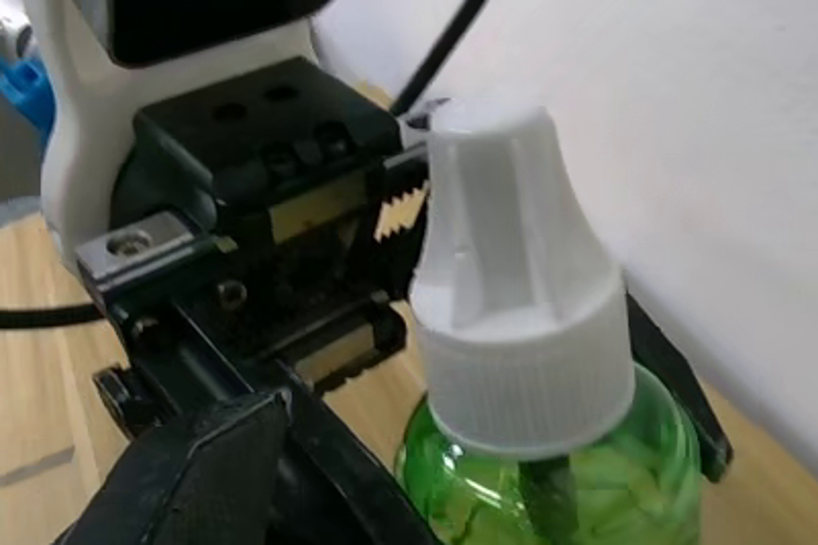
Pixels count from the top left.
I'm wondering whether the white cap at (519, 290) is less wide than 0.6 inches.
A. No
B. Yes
A
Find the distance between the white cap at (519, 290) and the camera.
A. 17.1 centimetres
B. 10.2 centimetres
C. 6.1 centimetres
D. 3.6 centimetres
B
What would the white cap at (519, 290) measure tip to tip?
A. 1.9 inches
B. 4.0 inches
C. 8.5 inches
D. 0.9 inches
A
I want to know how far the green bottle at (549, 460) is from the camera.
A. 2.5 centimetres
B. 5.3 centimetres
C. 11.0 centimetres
C
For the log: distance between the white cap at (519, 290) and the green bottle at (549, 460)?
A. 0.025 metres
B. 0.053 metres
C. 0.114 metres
A
